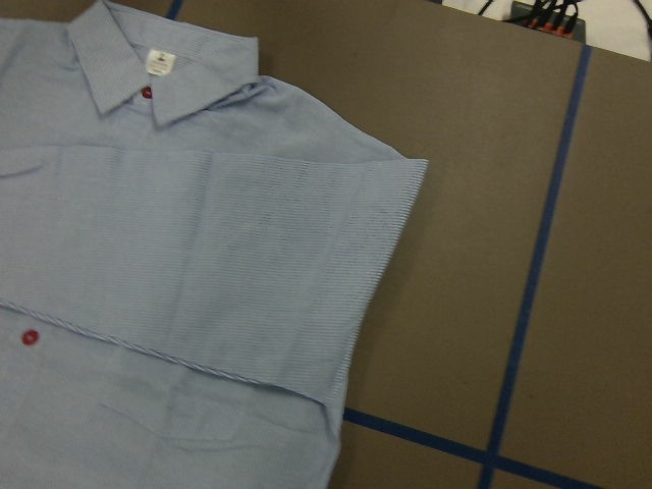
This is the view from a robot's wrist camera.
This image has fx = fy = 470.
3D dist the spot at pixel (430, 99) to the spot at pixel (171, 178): 25.1 centimetres
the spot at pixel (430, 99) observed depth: 44.6 centimetres
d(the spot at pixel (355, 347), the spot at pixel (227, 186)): 18.0 centimetres
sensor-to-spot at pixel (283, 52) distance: 45.5 centimetres
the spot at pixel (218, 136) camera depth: 43.3 centimetres
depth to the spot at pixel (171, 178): 42.1 centimetres
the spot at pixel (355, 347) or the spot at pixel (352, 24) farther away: the spot at pixel (352, 24)
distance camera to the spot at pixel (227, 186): 42.1 centimetres
